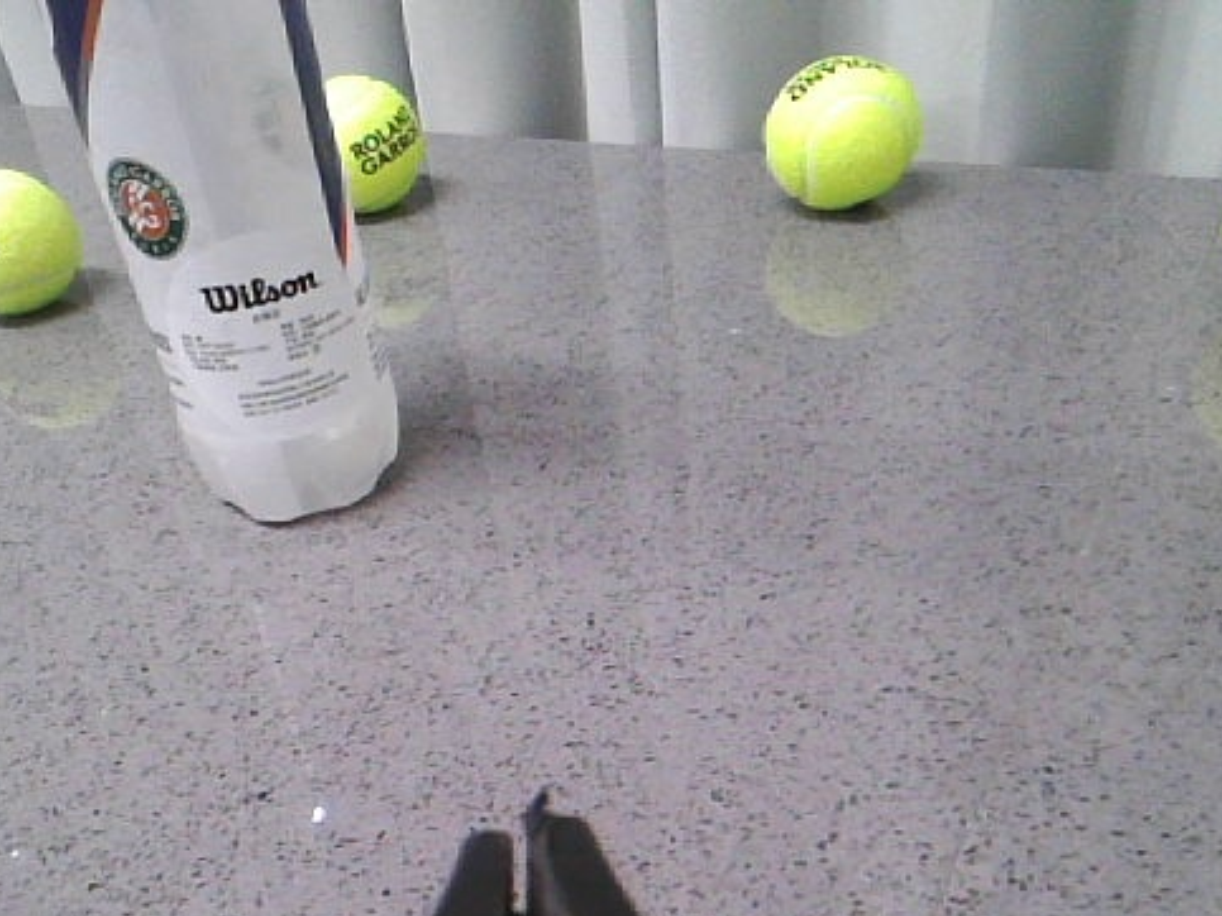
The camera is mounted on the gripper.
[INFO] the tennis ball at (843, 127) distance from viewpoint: 55.2 cm
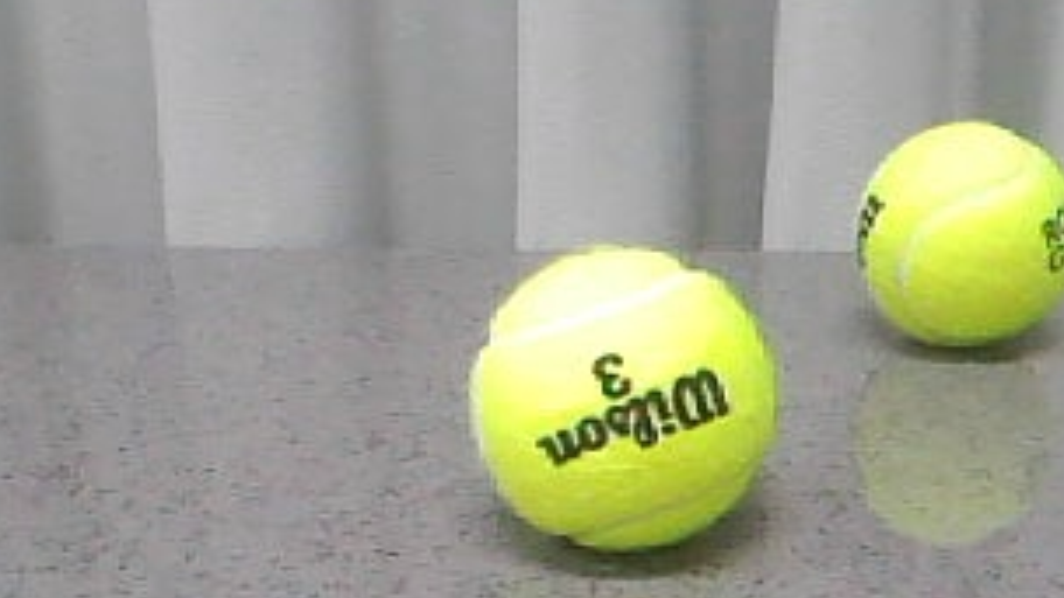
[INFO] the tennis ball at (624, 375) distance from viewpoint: 37.4 cm
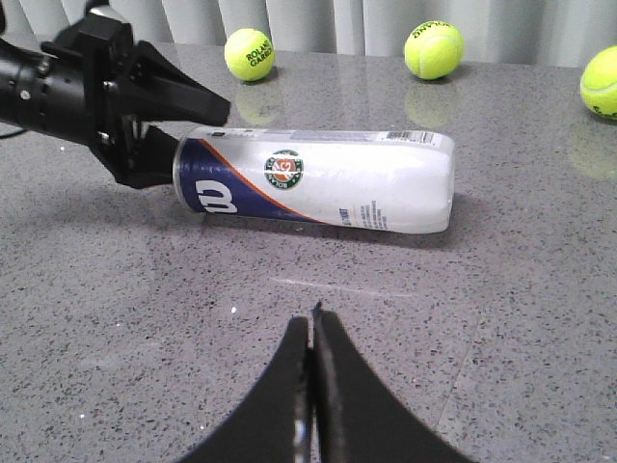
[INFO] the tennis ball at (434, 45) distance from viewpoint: 55.2 cm
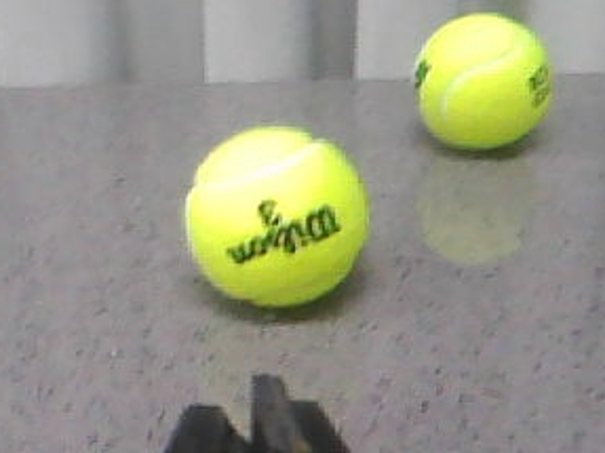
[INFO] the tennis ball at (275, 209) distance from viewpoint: 37.4 cm
